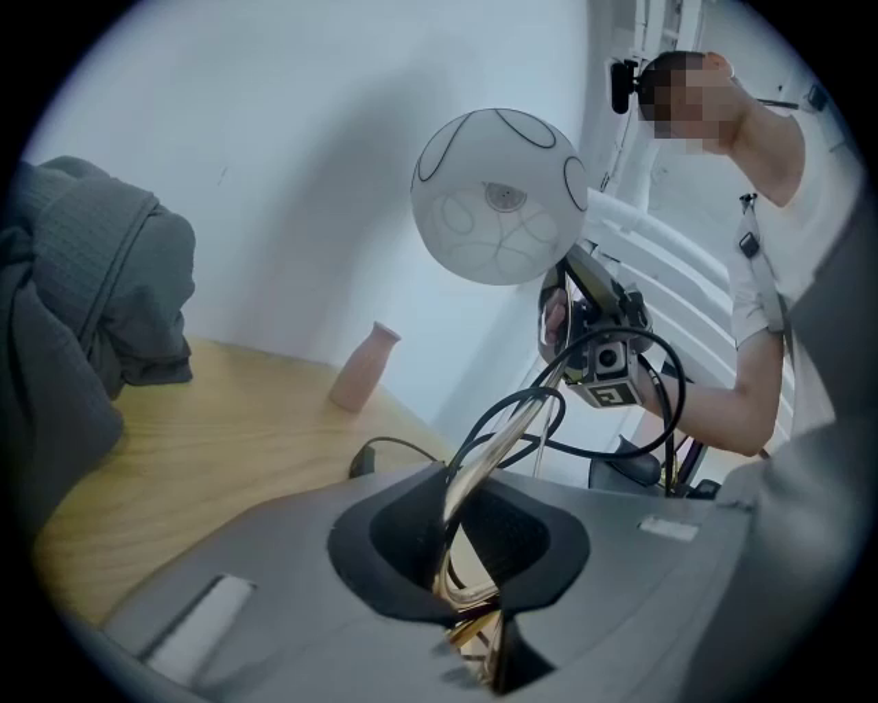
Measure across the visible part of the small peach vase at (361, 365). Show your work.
True size ≈ 5.1 cm
Edges: (349, 358), (380, 376)
Size in the image = √((380 − 349)² + (376 − 358)²) = 36 px
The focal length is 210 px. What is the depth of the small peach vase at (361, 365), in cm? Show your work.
Depth = focal length × true size / size in the image = 210 × 5.1 / 36 = 29.8 cm
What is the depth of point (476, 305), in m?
0.897
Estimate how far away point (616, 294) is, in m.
0.156
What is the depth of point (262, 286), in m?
0.209
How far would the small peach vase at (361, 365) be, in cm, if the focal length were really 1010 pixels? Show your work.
Depth = focal length × true size / size in the image = 1010 × 5.1 / 36 = 143.1 cm
